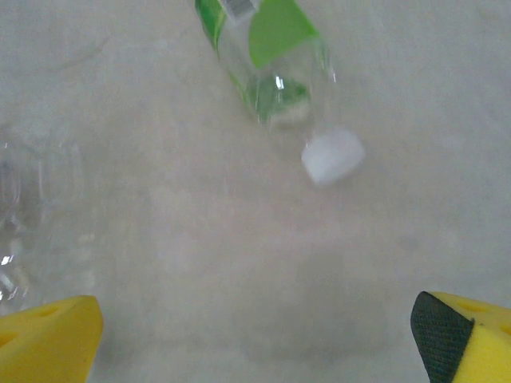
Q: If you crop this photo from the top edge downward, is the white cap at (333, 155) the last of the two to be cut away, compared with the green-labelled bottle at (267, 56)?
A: yes
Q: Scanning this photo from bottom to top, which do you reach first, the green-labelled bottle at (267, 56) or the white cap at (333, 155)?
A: the white cap
